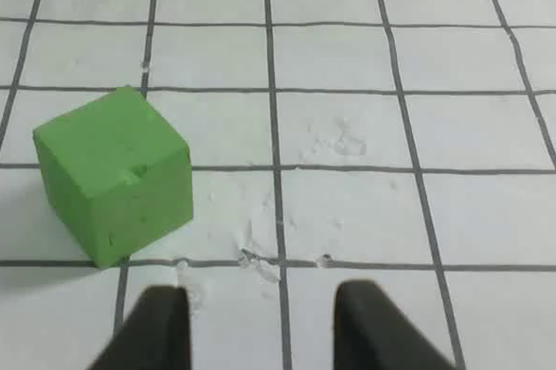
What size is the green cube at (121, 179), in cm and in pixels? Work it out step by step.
Actual span ≈ 4.7 cm
Endpoints: (77, 108), (159, 239)
Span in pixels = √((159 - 77)² + (239 - 108)²) = 155 px
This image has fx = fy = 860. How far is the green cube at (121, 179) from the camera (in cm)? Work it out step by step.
Depth = focal length · actual span / span in pixels = 860 · 4.7 / 155 = 26.1 cm
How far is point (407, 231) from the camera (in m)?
0.273
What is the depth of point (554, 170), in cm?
29.3
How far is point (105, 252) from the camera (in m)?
0.255
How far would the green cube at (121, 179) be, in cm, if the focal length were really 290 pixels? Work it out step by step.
Depth = focal length · actual span / span in pixels = 290 · 4.7 / 155 = 8.8 cm
